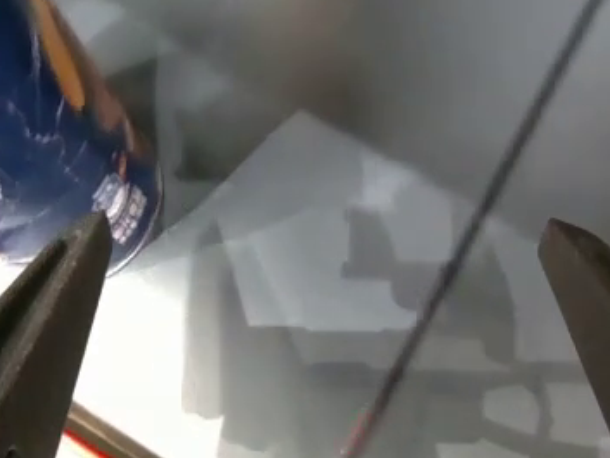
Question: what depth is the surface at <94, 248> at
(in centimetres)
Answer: 11.1 cm

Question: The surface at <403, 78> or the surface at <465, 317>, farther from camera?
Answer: the surface at <403, 78>

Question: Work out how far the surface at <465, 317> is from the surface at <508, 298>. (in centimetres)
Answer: 1.8 cm

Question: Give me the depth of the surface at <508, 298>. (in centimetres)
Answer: 20.6 cm

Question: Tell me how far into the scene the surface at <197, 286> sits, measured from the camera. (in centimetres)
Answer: 20.1 cm

